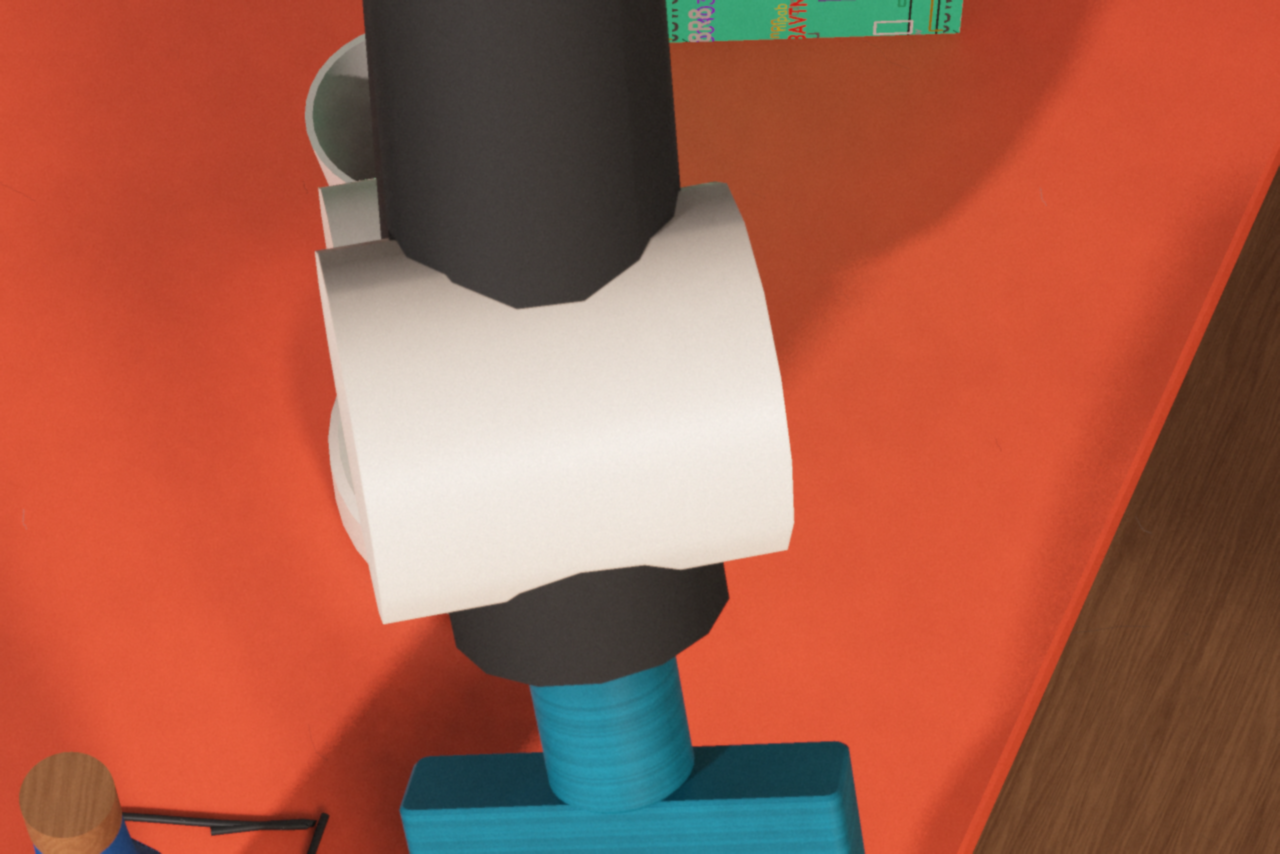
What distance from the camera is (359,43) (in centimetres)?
149.5

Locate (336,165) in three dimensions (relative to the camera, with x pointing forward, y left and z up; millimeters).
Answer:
(1509, 124, 107)

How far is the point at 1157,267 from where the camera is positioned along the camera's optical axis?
1.53m

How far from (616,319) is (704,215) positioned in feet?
0.14

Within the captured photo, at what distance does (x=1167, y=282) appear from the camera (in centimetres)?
152.9

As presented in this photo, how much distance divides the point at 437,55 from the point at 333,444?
0.48 meters

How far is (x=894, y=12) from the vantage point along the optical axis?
1585mm

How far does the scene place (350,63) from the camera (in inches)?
59.00

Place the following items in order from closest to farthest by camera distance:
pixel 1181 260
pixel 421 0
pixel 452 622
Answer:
pixel 421 0
pixel 452 622
pixel 1181 260

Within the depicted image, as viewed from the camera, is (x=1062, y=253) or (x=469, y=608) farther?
(x=1062, y=253)

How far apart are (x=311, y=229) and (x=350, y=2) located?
122 mm

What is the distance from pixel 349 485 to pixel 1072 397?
0.30 m

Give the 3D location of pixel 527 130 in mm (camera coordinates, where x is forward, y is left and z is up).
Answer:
(986, 30, 79)

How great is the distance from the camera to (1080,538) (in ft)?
4.80

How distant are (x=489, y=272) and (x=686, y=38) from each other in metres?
0.62

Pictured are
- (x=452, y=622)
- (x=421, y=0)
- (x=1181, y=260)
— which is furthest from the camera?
(x=1181, y=260)

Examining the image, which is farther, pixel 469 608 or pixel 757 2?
pixel 757 2

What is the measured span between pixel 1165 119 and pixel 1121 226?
0.06 meters

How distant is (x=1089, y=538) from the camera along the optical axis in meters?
1.46

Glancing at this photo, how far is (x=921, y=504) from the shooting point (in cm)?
147.3

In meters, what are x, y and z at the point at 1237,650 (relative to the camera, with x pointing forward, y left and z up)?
(2.175, -0.352, -0.132)

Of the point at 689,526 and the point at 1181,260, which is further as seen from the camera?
the point at 1181,260

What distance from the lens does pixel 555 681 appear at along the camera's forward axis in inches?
41.05
